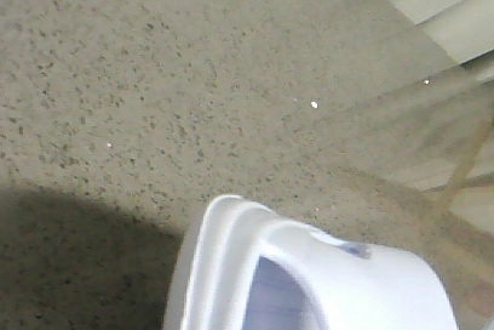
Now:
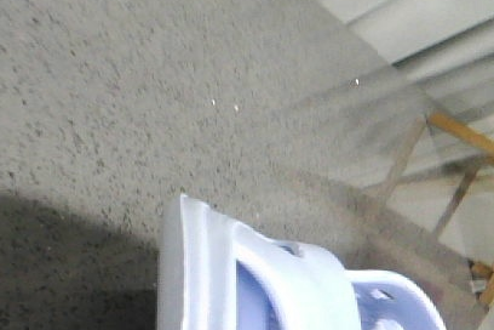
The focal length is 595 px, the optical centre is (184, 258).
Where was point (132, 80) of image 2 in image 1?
[226, 79]
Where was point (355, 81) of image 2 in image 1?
[425, 81]
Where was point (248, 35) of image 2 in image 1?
[327, 37]
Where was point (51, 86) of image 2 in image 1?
[161, 84]
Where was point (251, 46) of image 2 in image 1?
[329, 47]
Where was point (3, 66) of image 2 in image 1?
[124, 65]
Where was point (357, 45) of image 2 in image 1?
[427, 46]
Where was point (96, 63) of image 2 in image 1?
[197, 63]
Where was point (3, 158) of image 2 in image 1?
[124, 146]
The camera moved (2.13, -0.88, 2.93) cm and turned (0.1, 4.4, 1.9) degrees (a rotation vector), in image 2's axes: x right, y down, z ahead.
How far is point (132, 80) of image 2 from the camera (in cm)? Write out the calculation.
In image 1: (226, 79)
Lens distortion: small
Corrected for the turn = (226, 79) rotated by (-0.1, -4.4, -1.9) degrees = (174, 80)
Disparity in x = 174 - 132 = 42 px
Pixels from centre = 174 - 184 = -10 px
Depth = (focal length * move right - pixels from centre * move ahead) / disparity = (595 * 2.13 - (-10) * 2.93) / 42 = (1267.35 - (-29.3)) / 42 = 1296.65 / 42 = 30.9 cm
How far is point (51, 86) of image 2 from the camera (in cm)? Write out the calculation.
In image 1: (161, 84)
Lens distortion: small
Corrected for the turn = (161, 84) rotated by (-0.1, -4.4, -1.9) degrees = (109, 86)
Disparity in x = 109 - 51 = 58 px
Pixels from centre = 109 - 184 = -75 px
Depth = (focal length * move right - pixels from centre * move ahead) / disparity = (595 * 2.13 - (-75) * 2.93) / 58 = (1267.35 - (-219.75)) / 58 = 1487.1 / 58 = 25.6 cm
